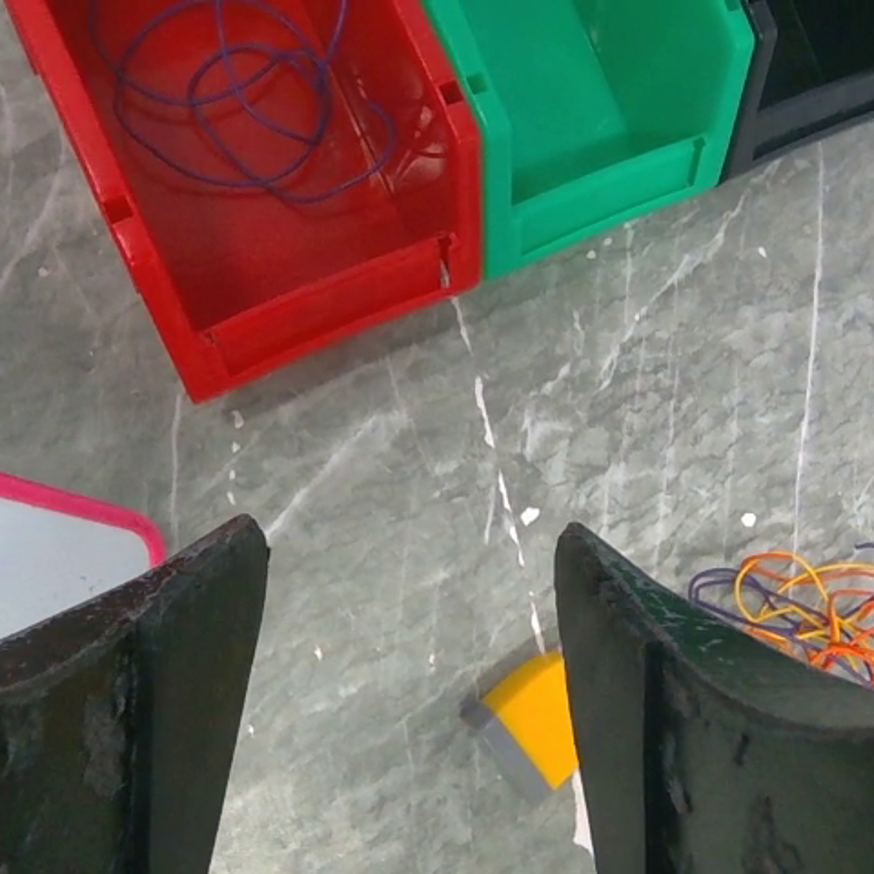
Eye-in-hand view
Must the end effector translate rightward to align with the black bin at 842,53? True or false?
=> True
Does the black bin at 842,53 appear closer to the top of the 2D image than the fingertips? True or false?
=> True
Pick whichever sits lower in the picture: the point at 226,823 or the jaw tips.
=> The point at 226,823
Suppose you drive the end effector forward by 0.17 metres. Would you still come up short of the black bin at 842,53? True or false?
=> True
